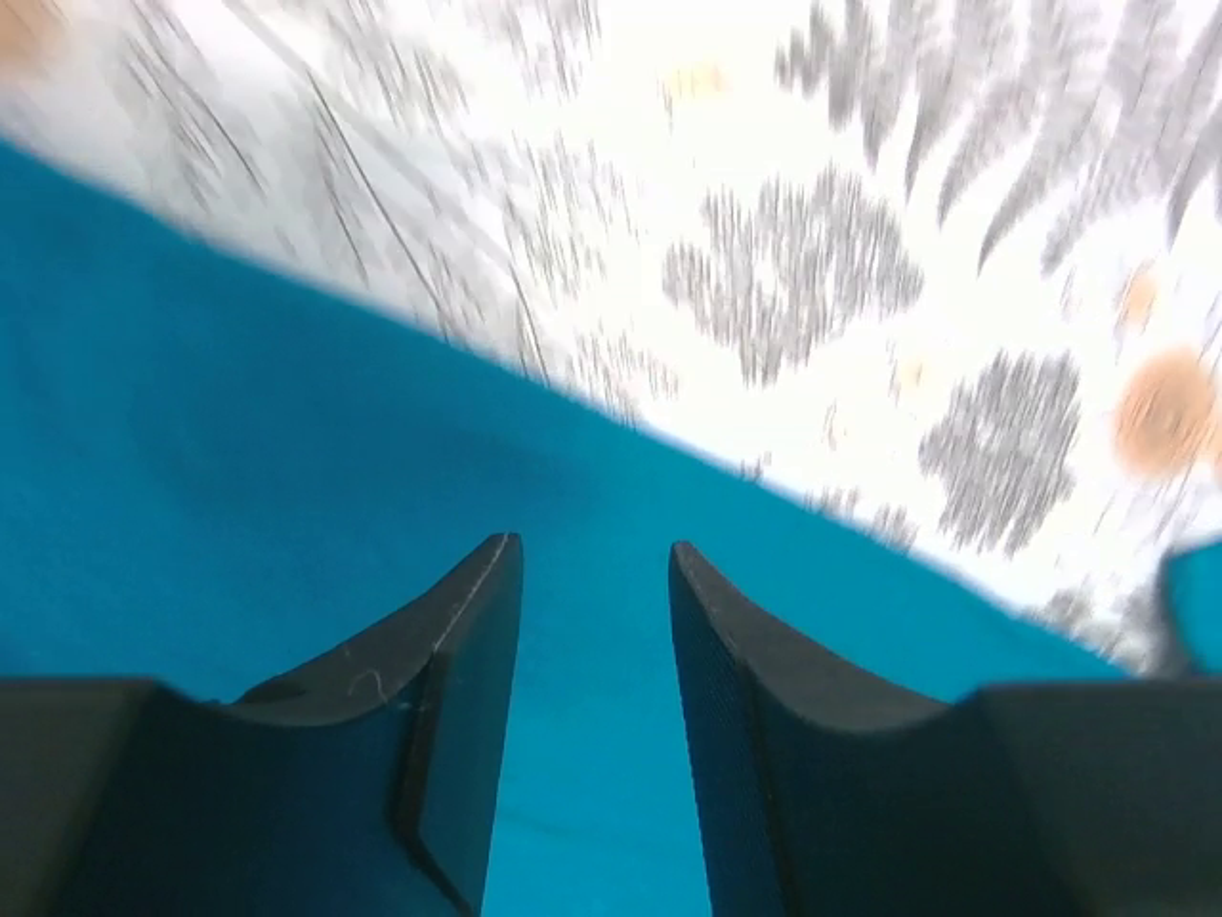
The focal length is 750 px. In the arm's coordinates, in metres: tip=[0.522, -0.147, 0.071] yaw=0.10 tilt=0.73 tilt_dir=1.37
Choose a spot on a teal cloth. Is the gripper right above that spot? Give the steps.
Teal cloth: pixel (249, 463)
Going straight down, the gripper lands at: (545, 503)
Error right in the picture: about -0.070 m
Error up in the picture: about 0.014 m
Picture right, in the arm's axes = (cos(yaw), sin(yaw)) = (cos(0.10), sin(0.10)) = (0.995, 0.100)
Picture up, in the arm's axes = (-sin(yaw), cos(yaw)) = (-0.100, 0.995)
Move = error right * picture right + error up * picture up = -0.070 * (0.995, 0.100) + 0.014 * (-0.100, 0.995) = (-0.071, 0.007) m
New position = tip + move = (0.522, -0.147) + (-0.071, 0.007) = (0.451, -0.140) m
Distance to move = sqrt((-0.071)^2 + 0.007^2) = 0.071 m
Lined up (within 0.02 m)? 0.071 >= 0.02, so no
